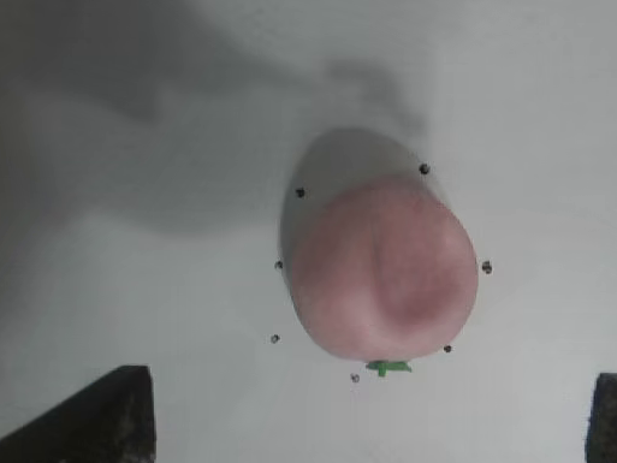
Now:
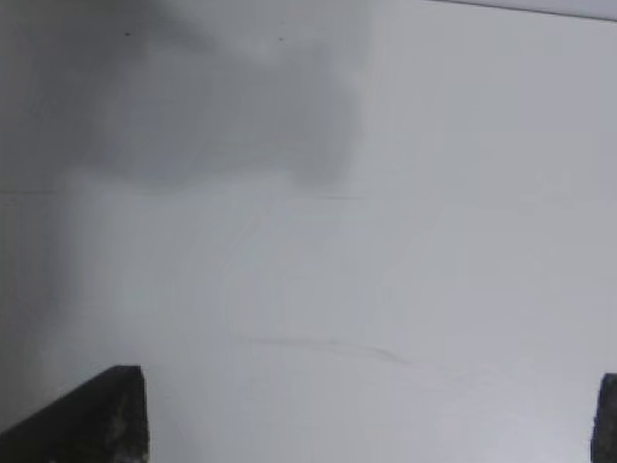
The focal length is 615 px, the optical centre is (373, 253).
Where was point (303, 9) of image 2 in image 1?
out of view
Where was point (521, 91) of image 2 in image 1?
out of view
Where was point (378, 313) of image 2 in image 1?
out of view
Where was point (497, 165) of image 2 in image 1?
out of view
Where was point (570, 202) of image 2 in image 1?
out of view
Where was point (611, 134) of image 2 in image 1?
out of view
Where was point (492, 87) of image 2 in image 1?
out of view
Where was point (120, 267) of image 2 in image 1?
out of view
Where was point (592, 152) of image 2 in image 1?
out of view
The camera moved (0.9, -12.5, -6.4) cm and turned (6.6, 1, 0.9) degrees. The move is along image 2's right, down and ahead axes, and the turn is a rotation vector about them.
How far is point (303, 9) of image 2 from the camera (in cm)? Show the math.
Match in image 1: out of view, so can't triangulate
Depth by eye ≈ 31.0 cm
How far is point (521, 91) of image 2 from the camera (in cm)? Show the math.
Match in image 1: out of view, so can't triangulate
Depth by eye ≈ 31.1 cm
